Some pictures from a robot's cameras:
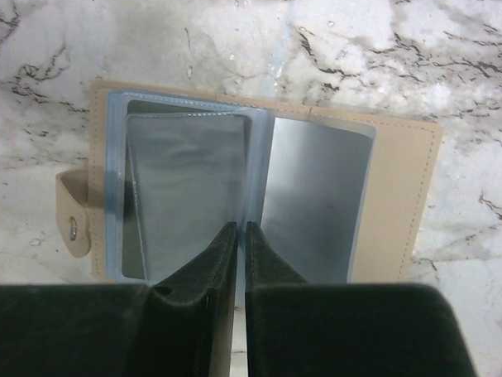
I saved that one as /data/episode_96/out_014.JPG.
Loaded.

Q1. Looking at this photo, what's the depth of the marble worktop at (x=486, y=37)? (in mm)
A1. 132 mm

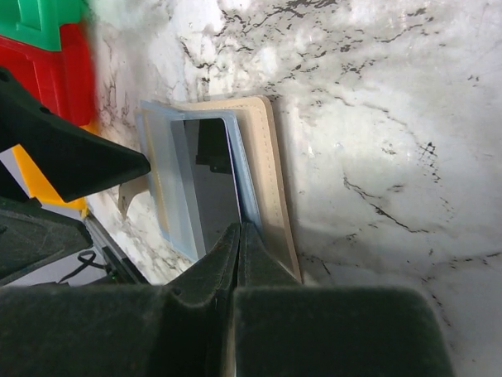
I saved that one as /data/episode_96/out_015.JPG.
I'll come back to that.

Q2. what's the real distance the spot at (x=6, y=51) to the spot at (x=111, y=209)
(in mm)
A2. 224 mm

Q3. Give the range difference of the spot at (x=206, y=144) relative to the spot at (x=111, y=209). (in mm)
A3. -271 mm

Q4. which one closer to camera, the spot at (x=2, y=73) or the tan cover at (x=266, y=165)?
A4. the tan cover at (x=266, y=165)

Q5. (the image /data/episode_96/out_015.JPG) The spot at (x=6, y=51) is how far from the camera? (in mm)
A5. 391 mm

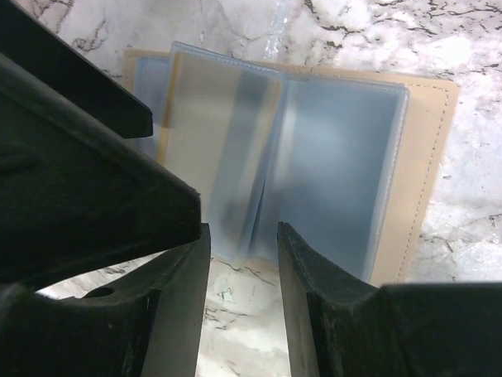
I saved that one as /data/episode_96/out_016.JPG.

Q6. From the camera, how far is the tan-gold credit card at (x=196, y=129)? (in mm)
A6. 159 mm

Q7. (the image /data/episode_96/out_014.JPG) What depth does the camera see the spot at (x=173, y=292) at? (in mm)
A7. 73 mm

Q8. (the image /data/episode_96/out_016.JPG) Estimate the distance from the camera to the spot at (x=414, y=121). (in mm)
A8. 134 mm

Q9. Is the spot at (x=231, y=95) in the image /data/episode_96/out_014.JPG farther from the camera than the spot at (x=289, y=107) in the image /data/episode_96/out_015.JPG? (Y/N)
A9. Y

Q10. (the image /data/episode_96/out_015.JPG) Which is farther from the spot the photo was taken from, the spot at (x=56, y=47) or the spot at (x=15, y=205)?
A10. the spot at (x=56, y=47)

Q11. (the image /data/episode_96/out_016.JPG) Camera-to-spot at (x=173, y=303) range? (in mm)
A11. 82 mm

